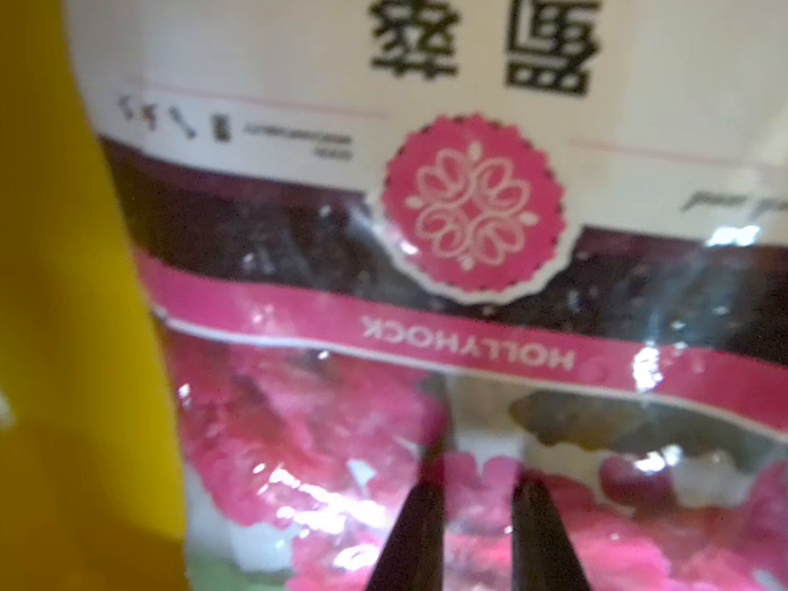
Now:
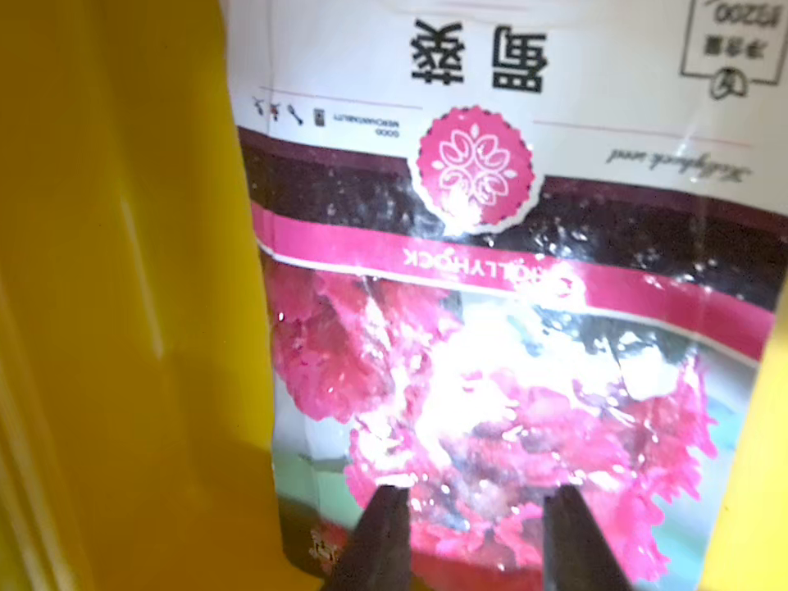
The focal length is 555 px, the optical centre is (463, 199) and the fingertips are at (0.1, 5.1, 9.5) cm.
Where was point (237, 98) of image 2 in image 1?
[90, 91]
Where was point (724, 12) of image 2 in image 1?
out of view
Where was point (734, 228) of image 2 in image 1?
out of view
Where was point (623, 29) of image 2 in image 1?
out of view
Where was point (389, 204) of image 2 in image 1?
[339, 257]
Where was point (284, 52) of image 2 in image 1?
[156, 20]
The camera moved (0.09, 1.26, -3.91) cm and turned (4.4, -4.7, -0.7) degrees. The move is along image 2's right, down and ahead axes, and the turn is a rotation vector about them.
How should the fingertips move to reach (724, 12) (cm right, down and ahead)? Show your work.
Same point in image 1: out of view, so can't triangulate
Estimated depth ≈ 8.5 cm
Right of the camera ≈ 4.0 cm
Down from the camera ≈ -2.7 cm
Offset = (right, down, depth) - fingertips = (4.0, -2.7, 8.5) - (0.1, 5.1, 9.5) = (3.9, -7.8, -1.0) cm
Is that point where the fingertips would close? no
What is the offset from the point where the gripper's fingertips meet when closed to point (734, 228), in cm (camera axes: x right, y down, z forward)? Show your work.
Same point in image 1: out of view, so can't triangulate
Estimated depth ≈ 9.6 cm
Right of the camera = (x - centre x) * depth / focal length = (734 - 463) * 9.6 / 555 = 4.7 cm
Down from the camera = (y - centre y) * depth / focal length = (228 - 199) * 9.6 / 555 = 0.5 cm
Offset = (right, down, depth) - fingertips = (4.7, 0.5, 9.6) - (0.1, 5.1, 9.5) = (4.6, -4.6, 0.1) cm
Is that point where the fingertips would close? no
